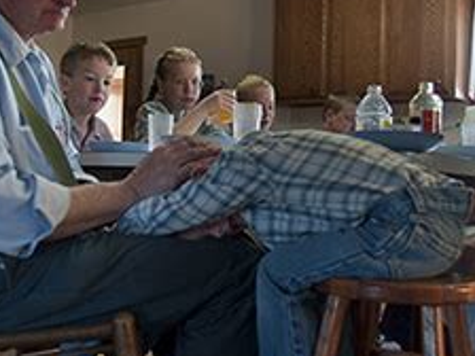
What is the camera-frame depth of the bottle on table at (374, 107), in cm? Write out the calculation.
Opposite edges: (374, 83), (374, 130)
True size across the line of sight ≈ 15.1 cm
Apparent size = 130 − 83 = 47 px
Focal length ≈ 690 px
Distance = focal length × true size / apparent size = 690 × 15.1 / 47 = 221.7 cm
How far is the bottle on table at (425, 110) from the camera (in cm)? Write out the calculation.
Opposite edges: (427, 81), (427, 133)
True size across the line of sight ≈ 15.7 cm
Apparent size = 133 − 81 = 52 px
Distance = focal length × true size / apparent size = 690 × 15.7 / 52 = 208.3 cm
